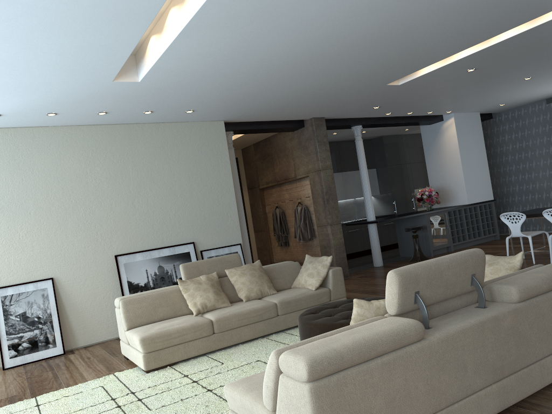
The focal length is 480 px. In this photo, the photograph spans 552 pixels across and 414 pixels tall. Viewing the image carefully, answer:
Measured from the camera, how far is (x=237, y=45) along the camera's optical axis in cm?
453

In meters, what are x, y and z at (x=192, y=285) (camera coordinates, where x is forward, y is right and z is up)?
(5.46, -0.96, -0.90)

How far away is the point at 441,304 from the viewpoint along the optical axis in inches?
115

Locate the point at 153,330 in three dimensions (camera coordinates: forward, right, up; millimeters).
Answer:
(4833, -1234, -1245)

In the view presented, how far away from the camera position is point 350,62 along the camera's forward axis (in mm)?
5636

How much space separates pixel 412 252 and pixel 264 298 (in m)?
5.61

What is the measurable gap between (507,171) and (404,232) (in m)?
3.37

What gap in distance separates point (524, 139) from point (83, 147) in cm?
969

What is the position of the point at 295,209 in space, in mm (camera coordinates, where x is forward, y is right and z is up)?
(9578, 383, -49)

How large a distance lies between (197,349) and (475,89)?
6.56m

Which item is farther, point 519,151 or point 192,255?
point 519,151

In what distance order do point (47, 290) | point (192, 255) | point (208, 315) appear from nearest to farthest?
point (208, 315), point (47, 290), point (192, 255)

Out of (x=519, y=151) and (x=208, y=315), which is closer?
(x=208, y=315)

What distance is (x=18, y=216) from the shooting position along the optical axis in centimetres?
614

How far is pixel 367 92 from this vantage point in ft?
24.2

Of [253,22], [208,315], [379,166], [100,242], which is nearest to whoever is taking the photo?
[253,22]

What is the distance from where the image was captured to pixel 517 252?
28.7 ft

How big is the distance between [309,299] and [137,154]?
3345 mm

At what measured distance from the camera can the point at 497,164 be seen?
468 inches

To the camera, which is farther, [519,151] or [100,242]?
[519,151]

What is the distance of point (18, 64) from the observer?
4.20 meters

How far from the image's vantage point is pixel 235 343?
16.8 feet

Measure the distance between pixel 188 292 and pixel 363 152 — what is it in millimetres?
5570
